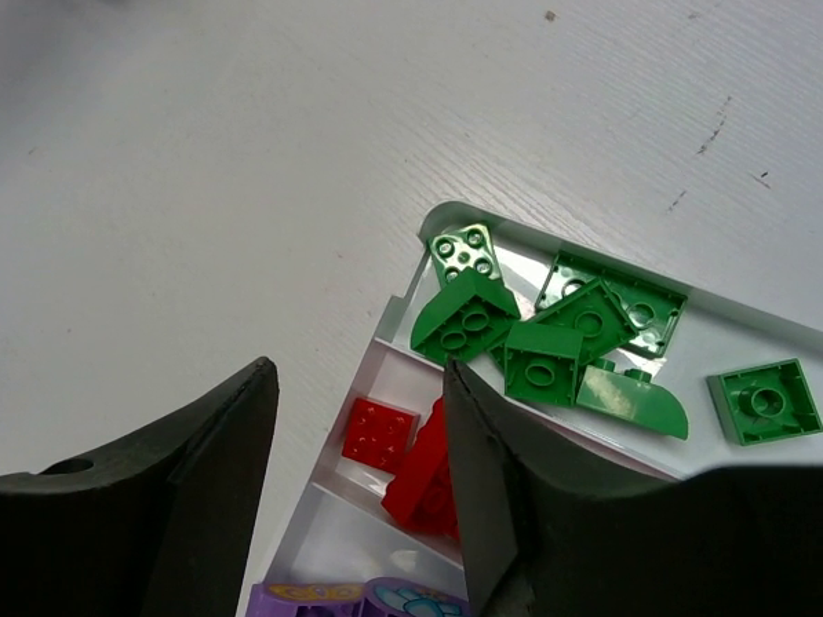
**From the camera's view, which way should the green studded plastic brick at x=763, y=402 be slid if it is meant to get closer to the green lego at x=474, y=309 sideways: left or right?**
Left.

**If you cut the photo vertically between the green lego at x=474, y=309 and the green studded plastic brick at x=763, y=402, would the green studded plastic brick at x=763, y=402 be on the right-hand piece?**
Yes.

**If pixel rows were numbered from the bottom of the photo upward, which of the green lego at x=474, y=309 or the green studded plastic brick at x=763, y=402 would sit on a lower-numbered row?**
The green studded plastic brick.

